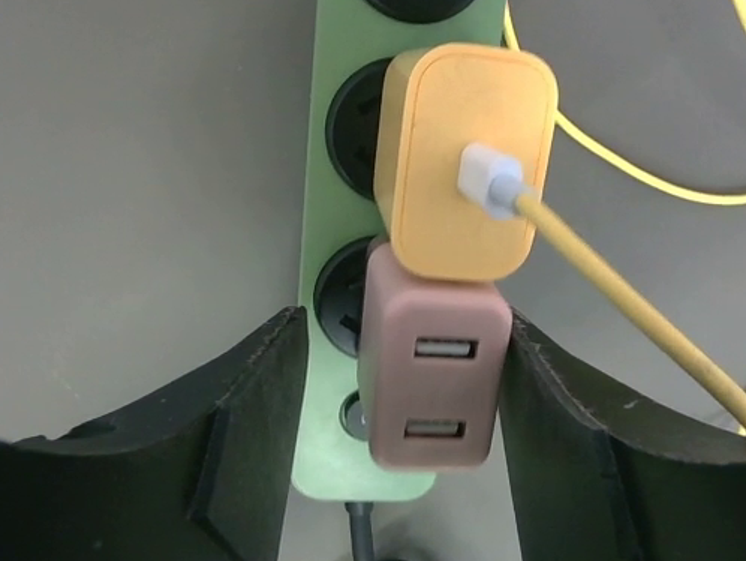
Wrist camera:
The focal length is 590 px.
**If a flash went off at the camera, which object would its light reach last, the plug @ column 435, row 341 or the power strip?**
the power strip

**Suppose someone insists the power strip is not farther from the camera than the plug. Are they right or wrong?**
wrong

